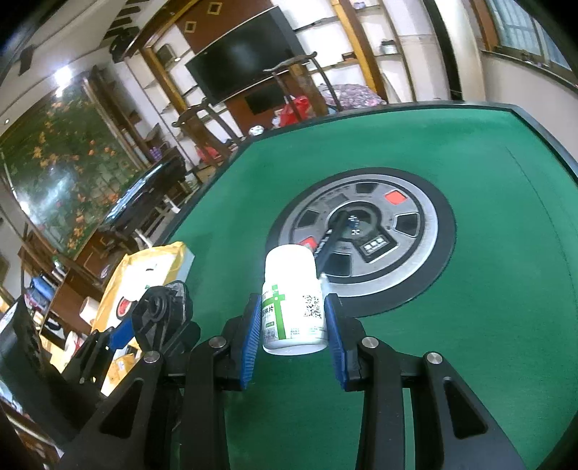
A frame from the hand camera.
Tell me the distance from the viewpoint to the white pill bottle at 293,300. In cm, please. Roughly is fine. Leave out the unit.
10
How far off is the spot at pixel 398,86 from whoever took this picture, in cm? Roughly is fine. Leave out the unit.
146
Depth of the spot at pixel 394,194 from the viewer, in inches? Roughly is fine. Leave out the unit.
10
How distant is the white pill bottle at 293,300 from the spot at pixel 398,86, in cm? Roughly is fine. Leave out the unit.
224
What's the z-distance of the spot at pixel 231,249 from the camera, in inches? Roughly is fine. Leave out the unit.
12
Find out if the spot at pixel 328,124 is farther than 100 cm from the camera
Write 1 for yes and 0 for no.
0
